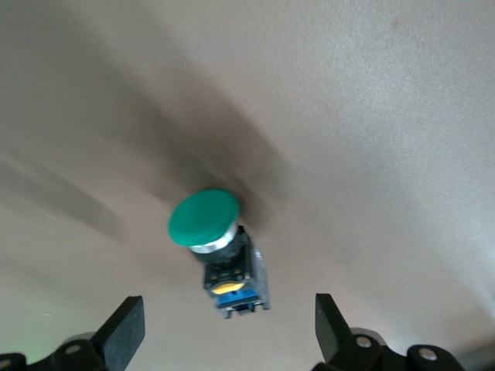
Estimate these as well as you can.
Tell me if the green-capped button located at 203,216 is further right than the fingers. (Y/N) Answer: N
